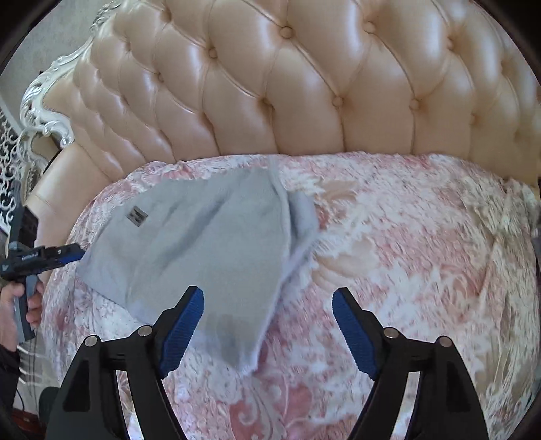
Is pixel column 376, row 253 nearer the camera than pixel column 397, row 147, or is it the reverse? Use a full sentence. -> Checking pixel column 376, row 253 against pixel column 397, row 147, the one with less depth is pixel column 376, row 253.
In terms of distance to the camera, which is greater: pixel column 144, row 347 or pixel column 93, row 222? Use a full sentence. -> Checking pixel column 144, row 347 against pixel column 93, row 222, the farther from the camera turns out to be pixel column 93, row 222.
hey which is further back, pixel column 336, row 87 or pixel column 422, row 220
Use a full sentence. -> Of the two, pixel column 336, row 87 and pixel column 422, row 220, the farther is pixel column 336, row 87.
Tell me how far it is between pixel column 336, row 87 and pixel column 397, row 147. In cm, please. Use a full sentence. -> The direct distance between pixel column 336, row 87 and pixel column 397, row 147 works out to 16.1 centimeters.
Report the depth value at pixel column 365, row 188. In cm, please. Use a full sentence. -> The scene depth at pixel column 365, row 188 is 24.3 centimeters.
